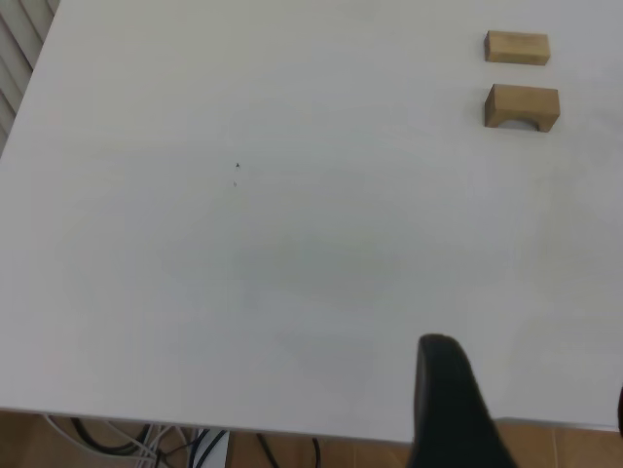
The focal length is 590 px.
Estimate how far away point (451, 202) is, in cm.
53.8
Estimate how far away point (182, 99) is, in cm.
58.4
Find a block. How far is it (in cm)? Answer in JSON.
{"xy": [509, 102], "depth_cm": 55.1}
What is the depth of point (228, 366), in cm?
46.9
